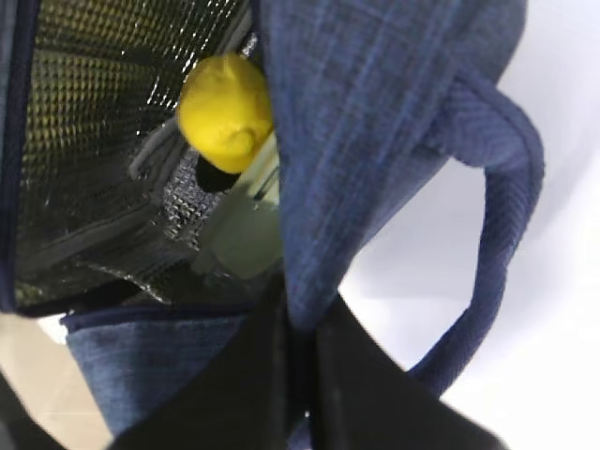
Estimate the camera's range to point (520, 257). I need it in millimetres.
247mm
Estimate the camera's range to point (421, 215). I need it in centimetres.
27.3cm
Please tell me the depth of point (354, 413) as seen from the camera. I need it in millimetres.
63mm
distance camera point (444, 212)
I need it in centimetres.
26.6cm
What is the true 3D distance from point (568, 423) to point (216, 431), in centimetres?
24.4cm
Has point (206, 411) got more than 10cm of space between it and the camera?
no
